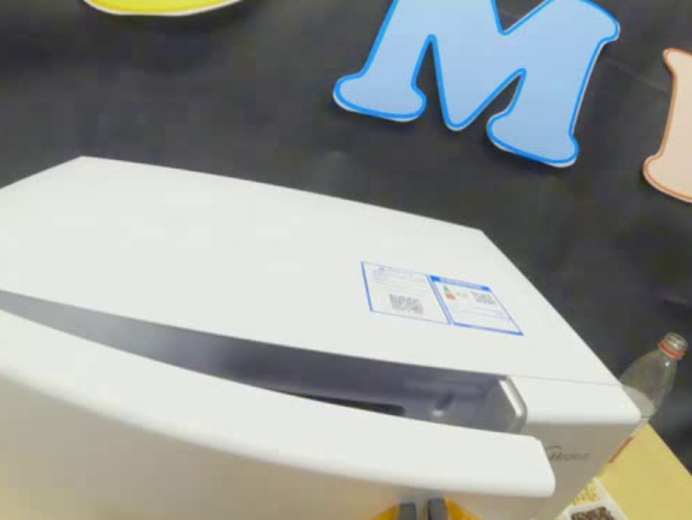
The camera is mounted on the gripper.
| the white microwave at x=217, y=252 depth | 25.0 cm |
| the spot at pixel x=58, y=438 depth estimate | 12.9 cm |
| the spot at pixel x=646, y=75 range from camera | 56.5 cm |
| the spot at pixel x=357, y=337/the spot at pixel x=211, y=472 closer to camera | The spot at pixel x=211, y=472 |
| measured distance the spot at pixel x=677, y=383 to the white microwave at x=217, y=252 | 90.2 cm |
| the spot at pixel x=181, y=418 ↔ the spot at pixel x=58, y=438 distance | 5.9 cm |
